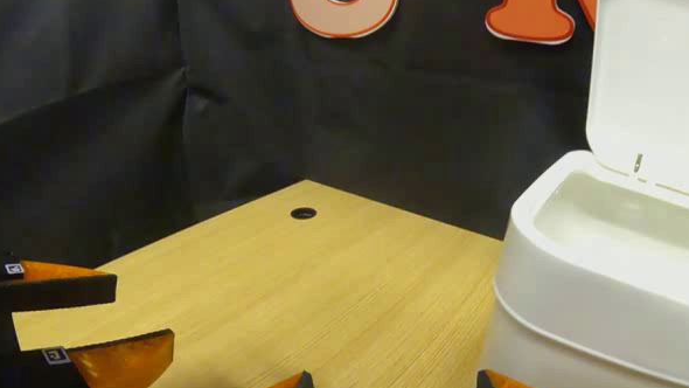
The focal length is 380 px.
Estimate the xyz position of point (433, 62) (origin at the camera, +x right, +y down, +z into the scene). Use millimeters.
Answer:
(140, -247, 569)

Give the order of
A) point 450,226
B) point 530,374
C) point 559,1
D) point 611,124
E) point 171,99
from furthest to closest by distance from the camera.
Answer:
point 171,99 > point 450,226 > point 559,1 > point 611,124 > point 530,374

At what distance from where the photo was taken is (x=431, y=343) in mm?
420

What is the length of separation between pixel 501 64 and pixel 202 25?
30.09 inches

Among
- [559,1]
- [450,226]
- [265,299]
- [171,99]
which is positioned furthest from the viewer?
[171,99]

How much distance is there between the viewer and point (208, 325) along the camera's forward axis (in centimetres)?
46.9

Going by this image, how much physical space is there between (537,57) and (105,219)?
1.107 meters

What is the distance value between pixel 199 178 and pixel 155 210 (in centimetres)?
16.7

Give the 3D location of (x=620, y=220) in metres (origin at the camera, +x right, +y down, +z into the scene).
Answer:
(0.244, 0.023, 0.267)

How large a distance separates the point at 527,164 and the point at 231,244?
0.545m

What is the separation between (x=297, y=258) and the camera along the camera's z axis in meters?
0.628

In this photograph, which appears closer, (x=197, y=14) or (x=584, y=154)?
(x=584, y=154)

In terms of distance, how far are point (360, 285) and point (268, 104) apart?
571mm

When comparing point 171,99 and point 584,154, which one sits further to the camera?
point 171,99

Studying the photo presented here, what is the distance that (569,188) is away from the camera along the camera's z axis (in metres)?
0.264

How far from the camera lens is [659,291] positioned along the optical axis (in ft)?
0.326

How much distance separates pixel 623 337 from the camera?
0.113 m

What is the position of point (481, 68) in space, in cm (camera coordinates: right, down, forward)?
(20.3, -22.2, 51.7)

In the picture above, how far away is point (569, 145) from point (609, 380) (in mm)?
446

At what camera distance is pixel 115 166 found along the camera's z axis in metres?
0.876

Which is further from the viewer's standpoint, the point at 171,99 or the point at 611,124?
the point at 171,99

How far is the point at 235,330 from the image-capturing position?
461mm

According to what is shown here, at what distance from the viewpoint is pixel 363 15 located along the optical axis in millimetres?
609
